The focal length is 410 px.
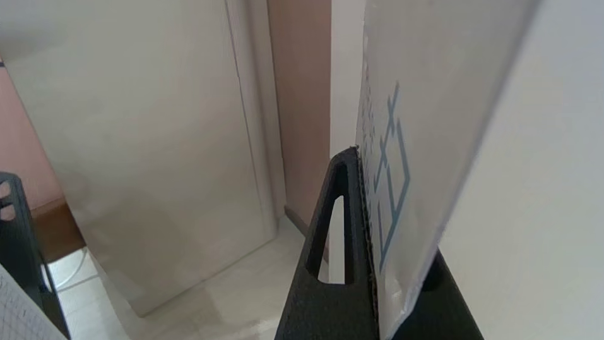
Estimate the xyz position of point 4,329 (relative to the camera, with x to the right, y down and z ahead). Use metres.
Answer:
(-0.236, 0.127, 0.324)

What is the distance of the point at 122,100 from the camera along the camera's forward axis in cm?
71.1

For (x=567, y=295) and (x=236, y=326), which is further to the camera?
(x=236, y=326)

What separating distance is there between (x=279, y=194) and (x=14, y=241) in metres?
0.79

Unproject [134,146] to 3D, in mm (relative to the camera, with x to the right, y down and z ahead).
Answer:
(-317, -44, 781)

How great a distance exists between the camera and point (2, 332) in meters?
0.32

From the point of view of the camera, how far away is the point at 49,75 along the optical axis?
2.044 ft

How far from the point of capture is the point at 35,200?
0.79 meters

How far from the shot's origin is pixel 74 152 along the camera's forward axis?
0.72m

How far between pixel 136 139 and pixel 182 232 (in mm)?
317

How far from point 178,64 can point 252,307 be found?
68.4 cm

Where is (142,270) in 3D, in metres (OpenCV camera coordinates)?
(-0.393, 0.247, 1.003)

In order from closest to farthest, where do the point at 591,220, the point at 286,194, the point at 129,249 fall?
the point at 591,220 < the point at 129,249 < the point at 286,194

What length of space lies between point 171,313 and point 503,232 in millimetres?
1004

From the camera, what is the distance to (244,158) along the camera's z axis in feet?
3.26

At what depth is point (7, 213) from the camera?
546 mm

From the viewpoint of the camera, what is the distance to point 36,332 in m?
0.37

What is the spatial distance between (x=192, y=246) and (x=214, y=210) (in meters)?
0.12

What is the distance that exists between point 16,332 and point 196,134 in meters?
0.56

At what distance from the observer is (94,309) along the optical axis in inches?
45.21

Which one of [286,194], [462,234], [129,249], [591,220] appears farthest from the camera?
[286,194]

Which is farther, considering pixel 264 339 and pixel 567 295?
pixel 264 339

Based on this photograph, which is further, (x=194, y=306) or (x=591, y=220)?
(x=194, y=306)
